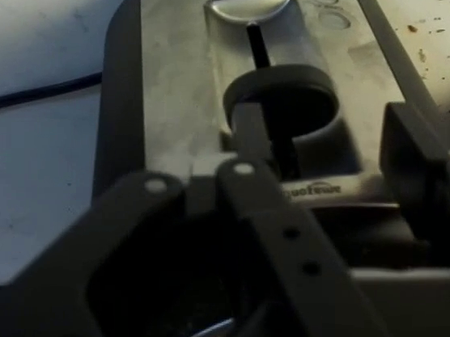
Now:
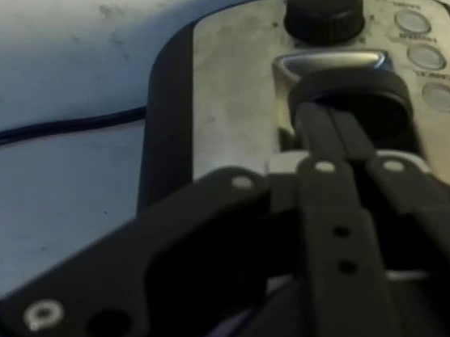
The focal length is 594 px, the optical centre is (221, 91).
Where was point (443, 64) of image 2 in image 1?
[336, 0]
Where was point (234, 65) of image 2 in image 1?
[175, 11]
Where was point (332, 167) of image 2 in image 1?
on the gripper
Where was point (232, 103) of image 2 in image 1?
[174, 35]
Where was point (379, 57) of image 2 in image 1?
out of view
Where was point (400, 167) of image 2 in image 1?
on the gripper
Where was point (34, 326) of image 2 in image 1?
on the gripper
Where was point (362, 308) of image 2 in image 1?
on the gripper
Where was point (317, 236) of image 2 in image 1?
on the gripper
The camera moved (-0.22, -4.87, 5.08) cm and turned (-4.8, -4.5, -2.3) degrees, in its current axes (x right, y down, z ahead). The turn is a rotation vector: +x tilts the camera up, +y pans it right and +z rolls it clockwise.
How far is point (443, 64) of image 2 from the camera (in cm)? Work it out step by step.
Match in image 1: (336, 0)
Lens distortion: small
With the camera's turn undone = (336, 0) rotated by (4.8, 4.5, 2.3) degrees = (392, -48)
Shift in y = -48 − 64 = -112 px
Pixels from centre = -48 − 91 = -139 px
Depth = (focal length × move down − pixels from centre × move ahead) / shift = (594 × (-4.87) − (-139) × 5.08) / (-112) = (-2892.78 − (-706.12)) / (-112) = -2186.66 / (-112) = 19.5 cm
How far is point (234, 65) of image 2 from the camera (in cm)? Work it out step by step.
Match in image 1: (175, 11)
Lens distortion: small
With the camera's turn undone = (175, 11) rotated by (4.8, 4.5, 2.3) degrees = (226, -41)
Shift in y = -41 − 65 = -106 px
Pixels from centre = -41 − 91 = -132 px
Depth = (focal length × move down − pixels from centre × move ahead) / shift = (594 × (-4.87) − (-132) × 5.08) / (-106) = (-2892.78 − (-670.56)) / (-106) = -2222.22 / (-106) = 21.0 cm
